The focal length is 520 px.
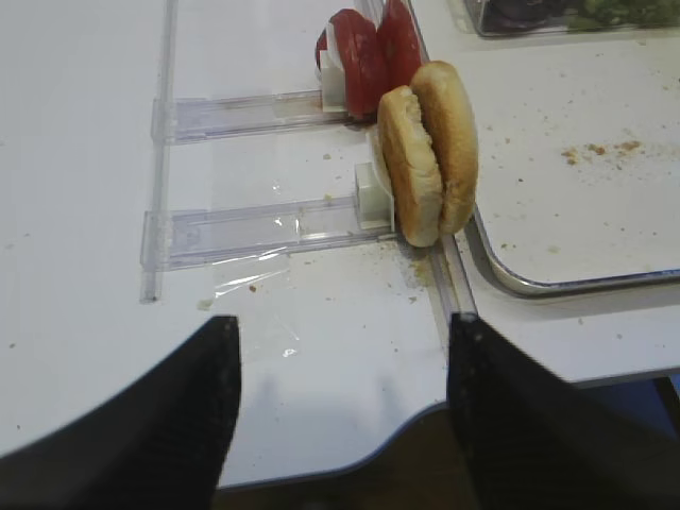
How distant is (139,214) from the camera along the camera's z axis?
13.14 inches

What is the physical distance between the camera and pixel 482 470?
0.097 metres

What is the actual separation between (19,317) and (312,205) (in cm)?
18.0

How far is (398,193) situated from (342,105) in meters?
0.110

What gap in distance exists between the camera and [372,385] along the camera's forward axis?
0.900 feet

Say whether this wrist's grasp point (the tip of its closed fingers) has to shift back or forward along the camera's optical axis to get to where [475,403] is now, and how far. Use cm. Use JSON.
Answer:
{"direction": "back", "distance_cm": 2.1}

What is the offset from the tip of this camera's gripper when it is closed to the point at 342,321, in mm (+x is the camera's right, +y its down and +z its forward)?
(0, 23, 173)

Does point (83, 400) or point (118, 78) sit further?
point (118, 78)

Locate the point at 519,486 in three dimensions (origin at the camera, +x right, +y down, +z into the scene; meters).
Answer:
(0.027, 0.038, 0.079)

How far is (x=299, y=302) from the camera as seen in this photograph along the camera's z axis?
11.83 inches

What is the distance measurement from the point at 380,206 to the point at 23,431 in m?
0.218

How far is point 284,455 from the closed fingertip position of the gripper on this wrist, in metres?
0.160

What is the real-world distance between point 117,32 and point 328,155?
0.726 feet

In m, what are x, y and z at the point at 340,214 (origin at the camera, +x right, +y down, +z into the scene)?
(0.000, -0.011, 0.334)

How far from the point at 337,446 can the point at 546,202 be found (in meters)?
0.198

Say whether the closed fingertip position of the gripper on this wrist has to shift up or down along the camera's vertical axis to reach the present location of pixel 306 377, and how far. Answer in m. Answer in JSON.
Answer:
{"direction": "down", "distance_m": 0.050}

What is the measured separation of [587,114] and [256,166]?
0.238 m

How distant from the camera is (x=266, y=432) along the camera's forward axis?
0.261m

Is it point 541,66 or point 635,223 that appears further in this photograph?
point 541,66

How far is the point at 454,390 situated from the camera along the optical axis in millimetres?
113

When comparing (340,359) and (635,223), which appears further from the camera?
(635,223)

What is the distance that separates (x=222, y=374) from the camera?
103mm

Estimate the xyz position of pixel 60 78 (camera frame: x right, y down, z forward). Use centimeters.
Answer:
(-21.7, -11.7, 40.4)

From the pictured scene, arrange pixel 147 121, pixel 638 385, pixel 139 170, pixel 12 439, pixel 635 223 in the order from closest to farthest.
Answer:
pixel 12 439, pixel 638 385, pixel 635 223, pixel 139 170, pixel 147 121

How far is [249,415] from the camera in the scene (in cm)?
26.6

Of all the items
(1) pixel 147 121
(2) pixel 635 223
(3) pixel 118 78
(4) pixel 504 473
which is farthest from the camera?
(3) pixel 118 78

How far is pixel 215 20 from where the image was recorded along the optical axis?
0.443 meters
